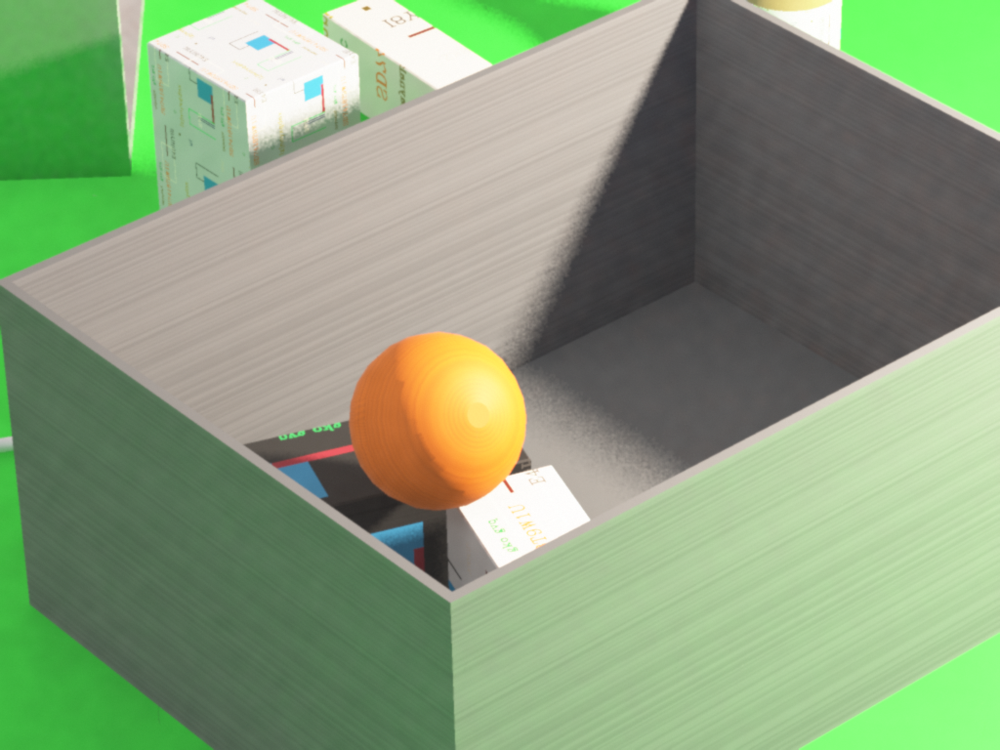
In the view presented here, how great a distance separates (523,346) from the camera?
1.961m

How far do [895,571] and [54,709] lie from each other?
1.195ft

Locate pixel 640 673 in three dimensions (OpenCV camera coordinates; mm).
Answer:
(56, 118, 1631)

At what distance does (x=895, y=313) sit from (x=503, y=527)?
284mm

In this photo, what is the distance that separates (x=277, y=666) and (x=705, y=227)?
433 millimetres

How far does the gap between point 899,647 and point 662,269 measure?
1.059 ft

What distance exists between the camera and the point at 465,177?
74.16 inches

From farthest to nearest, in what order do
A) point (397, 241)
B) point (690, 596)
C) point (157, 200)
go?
1. point (157, 200)
2. point (397, 241)
3. point (690, 596)

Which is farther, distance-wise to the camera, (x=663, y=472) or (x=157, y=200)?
(x=157, y=200)

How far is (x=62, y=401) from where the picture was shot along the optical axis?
1.721 metres

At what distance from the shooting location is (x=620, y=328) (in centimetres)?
199.2

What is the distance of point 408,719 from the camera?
62.73 inches

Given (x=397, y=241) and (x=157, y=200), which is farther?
(x=157, y=200)

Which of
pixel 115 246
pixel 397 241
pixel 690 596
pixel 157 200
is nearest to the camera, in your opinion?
pixel 690 596

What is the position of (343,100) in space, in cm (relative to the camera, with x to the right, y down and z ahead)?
(-7.6, -13.3, 199.2)

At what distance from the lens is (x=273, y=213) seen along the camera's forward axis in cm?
181.2

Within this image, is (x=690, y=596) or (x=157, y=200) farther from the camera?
(x=157, y=200)

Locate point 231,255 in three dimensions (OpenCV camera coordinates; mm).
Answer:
(-118, -53, 1806)

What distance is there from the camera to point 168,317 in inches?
70.71

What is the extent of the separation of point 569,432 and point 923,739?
0.270m

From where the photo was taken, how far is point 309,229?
1.830 meters

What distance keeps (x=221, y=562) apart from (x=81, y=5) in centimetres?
49.2

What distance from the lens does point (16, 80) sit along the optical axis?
6.864 ft
